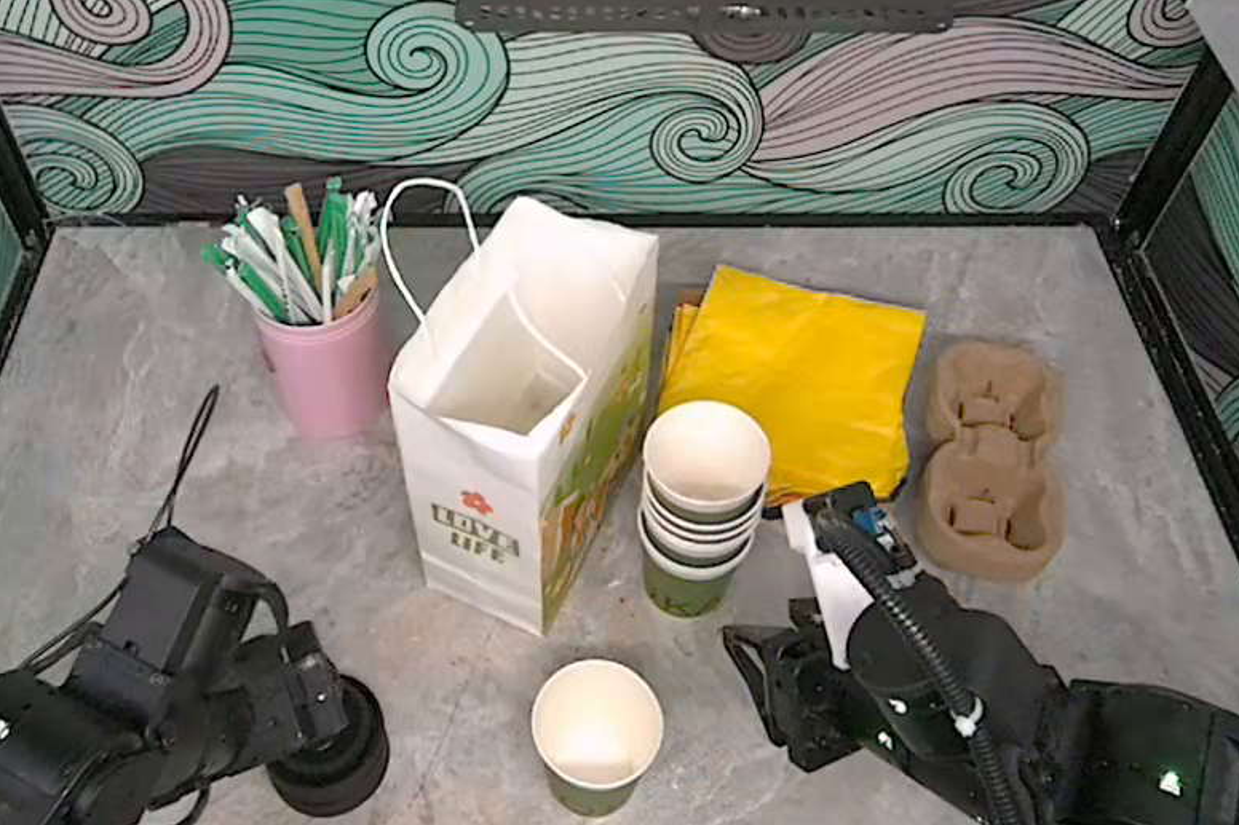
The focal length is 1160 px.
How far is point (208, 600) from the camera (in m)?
0.568
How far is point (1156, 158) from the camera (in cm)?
120.6
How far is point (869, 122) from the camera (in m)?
1.191
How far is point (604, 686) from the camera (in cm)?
80.0
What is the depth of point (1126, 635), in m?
0.942
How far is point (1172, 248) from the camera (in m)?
1.220
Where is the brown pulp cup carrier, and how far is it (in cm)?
(992, 508), 97.2 cm
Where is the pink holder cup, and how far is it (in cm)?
(331, 378), 101.9 cm
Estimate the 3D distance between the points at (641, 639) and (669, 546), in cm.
13.6
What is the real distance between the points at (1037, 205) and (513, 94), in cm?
58.9
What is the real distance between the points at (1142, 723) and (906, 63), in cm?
76.3
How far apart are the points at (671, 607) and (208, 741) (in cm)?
42.3
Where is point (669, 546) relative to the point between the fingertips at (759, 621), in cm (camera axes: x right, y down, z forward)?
-4.1, -2.2, 12.1
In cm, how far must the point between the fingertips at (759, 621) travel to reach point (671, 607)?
21.2
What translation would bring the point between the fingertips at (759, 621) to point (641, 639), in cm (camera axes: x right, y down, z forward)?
-5.3, 7.2, 21.9
